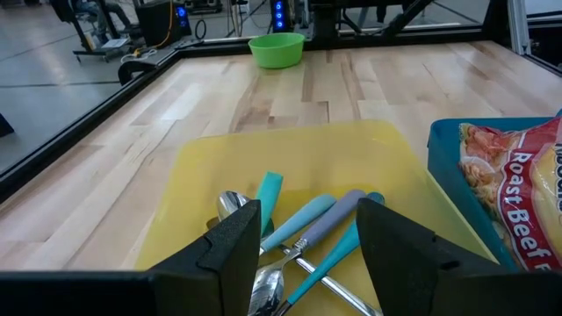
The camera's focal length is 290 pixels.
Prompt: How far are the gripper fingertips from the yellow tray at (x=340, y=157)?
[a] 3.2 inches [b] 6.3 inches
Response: [b] 6.3 inches

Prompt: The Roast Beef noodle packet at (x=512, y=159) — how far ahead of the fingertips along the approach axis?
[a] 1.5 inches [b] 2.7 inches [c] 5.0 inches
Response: [b] 2.7 inches

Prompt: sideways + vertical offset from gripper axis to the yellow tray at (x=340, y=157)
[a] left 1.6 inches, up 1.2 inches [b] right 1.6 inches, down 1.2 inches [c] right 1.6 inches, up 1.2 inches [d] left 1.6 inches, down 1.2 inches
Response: [b] right 1.6 inches, down 1.2 inches

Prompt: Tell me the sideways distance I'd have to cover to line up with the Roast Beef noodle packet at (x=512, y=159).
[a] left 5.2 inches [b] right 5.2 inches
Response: [b] right 5.2 inches

